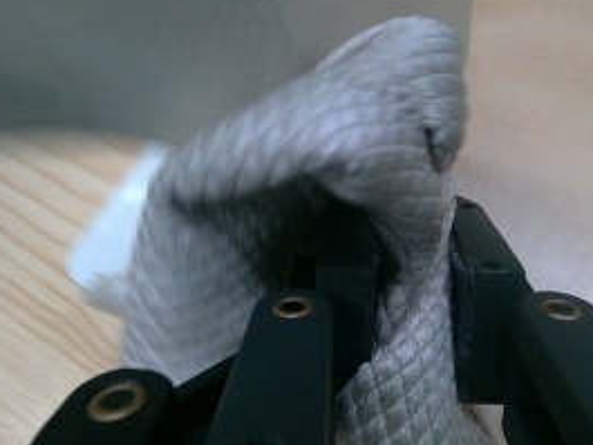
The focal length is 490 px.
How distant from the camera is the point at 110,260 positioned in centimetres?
16.8

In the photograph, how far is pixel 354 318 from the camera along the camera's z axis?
78 millimetres

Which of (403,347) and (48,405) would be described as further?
(48,405)

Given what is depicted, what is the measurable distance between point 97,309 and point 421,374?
4.58 inches

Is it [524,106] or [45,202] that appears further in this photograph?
[45,202]

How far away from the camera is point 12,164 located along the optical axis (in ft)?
0.653

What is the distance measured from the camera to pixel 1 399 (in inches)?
6.14

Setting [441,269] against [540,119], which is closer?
[441,269]

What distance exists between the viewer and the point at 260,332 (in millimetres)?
69

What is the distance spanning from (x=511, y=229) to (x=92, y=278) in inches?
5.25

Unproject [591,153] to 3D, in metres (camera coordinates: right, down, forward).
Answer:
(0.094, -0.022, 0.143)

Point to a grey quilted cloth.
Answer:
[334, 150]

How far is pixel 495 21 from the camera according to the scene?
0.176 m

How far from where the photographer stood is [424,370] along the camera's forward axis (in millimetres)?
79

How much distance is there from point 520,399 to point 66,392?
0.431 feet

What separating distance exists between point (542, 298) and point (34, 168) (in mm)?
187

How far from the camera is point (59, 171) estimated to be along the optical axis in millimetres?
192

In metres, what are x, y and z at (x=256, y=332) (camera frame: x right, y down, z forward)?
(-0.005, 0.015, 0.069)
